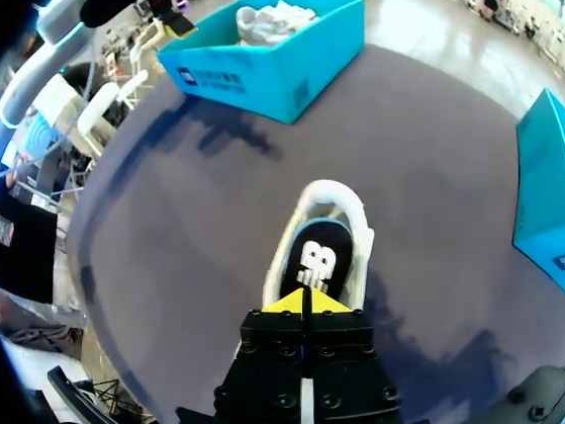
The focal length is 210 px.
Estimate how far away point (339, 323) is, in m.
0.079
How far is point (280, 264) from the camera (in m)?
0.165
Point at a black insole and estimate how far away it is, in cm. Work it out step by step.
Location: (319, 258)
Edge pixels: (289, 253), (349, 270)
Size in pixels = sqrt((349 - 289)^2 + (270 - 253)^2) = 62 px
Real size: about 5.0 cm
Distance = focal length * real size / size in pixels = 210 * 5.0 / 62 = 16.9 cm
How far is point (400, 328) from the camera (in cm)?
21.2
